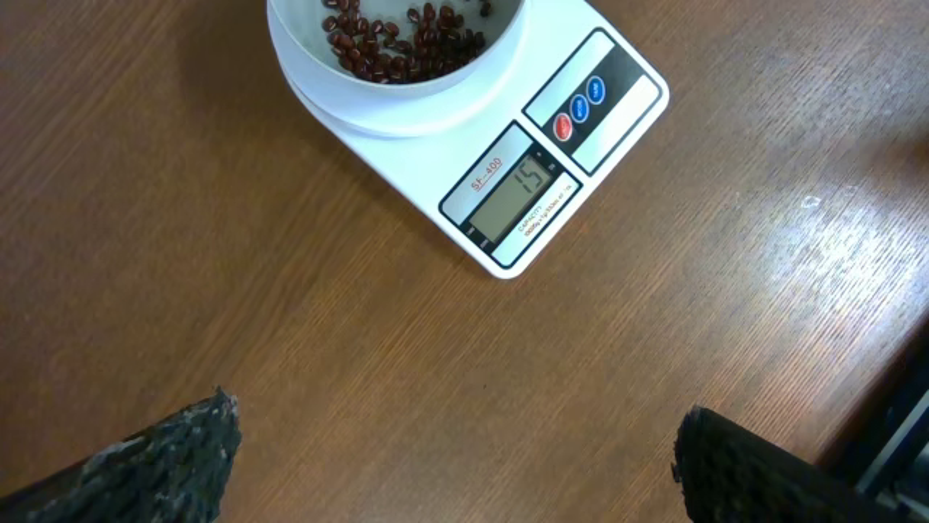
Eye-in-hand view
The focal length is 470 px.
Laterally, the white scale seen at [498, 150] lies away from the gripper tips by 1.9 cm right.
Depth-wise, along the approach, the white scale lies in front of the fingers by 20.0 cm.
In the wrist camera image, pointing straight at the white scale requires the gripper to move up.
